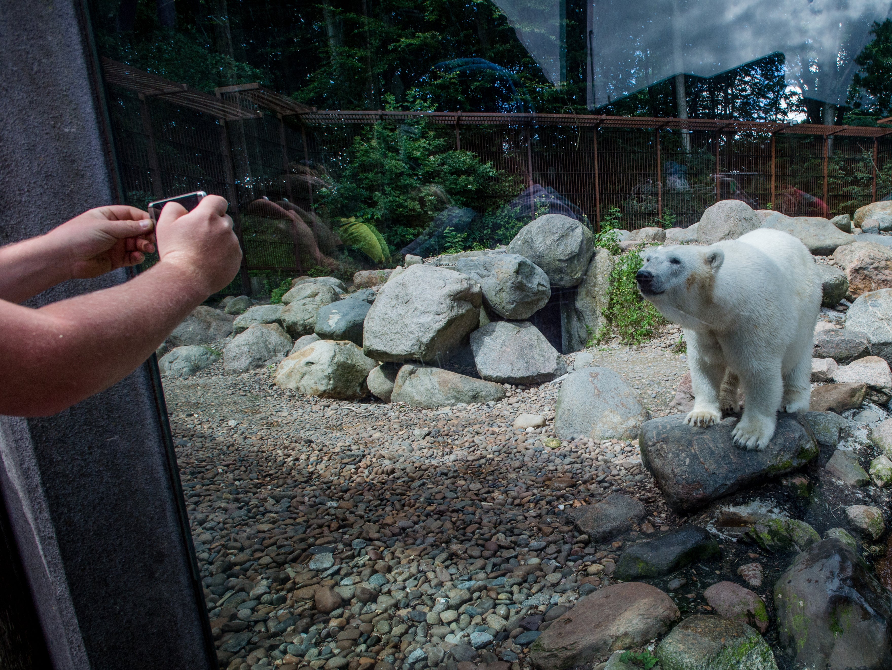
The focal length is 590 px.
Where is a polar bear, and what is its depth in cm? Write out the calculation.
Pixel: (740, 325)
Edge pixels: (717, 243), (771, 437)
Size in pixels = √((771 − 717)² + (437 − 243)²) = 201 px
Actual size ≈ 120.7 cm
Distance = focal length × actual size / size in pixels = 590 × 120.7 / 201 = 354.3 cm
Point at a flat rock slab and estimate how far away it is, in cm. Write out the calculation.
Pixel: (717, 457)
Edge pixels: (644, 464), (817, 448)
Size in pixels = √((817 − 644)² + (464 − 448)²) = 174 px
Actual size ≈ 98.8 cm
Distance = focal length × actual size / size in pixels = 590 × 98.8 / 174 = 335.0 cm
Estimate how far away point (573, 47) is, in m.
3.15
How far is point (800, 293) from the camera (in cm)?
366.8
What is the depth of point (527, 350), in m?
3.39
